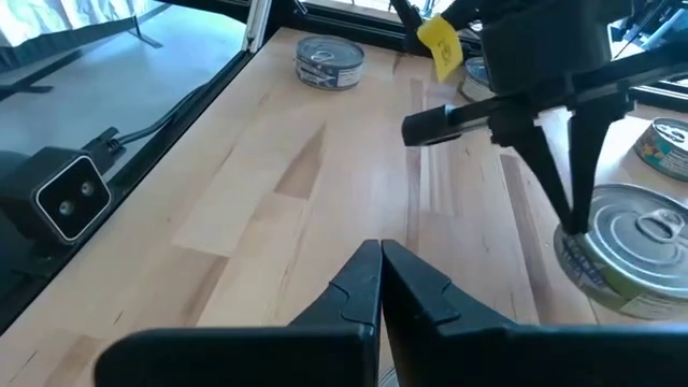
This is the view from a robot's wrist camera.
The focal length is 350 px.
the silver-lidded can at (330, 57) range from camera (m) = 0.414
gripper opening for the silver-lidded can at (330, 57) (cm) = 8.0
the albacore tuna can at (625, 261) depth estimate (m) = 0.202
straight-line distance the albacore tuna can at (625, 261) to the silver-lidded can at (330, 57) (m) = 0.346
